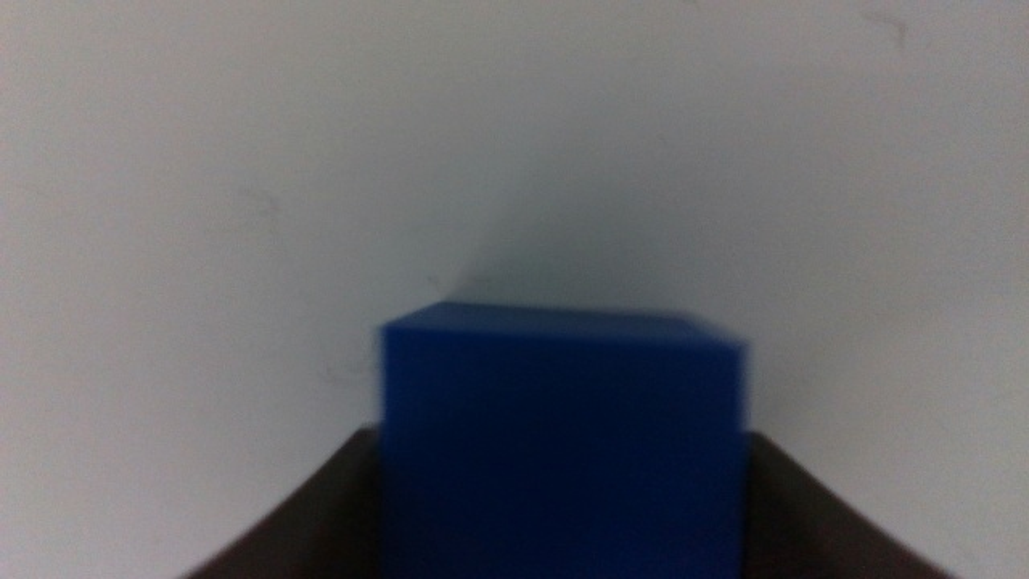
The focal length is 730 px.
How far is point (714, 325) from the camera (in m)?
0.152
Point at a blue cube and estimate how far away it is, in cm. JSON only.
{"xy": [563, 441], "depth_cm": 10.2}
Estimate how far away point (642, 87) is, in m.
0.151
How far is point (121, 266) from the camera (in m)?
0.163
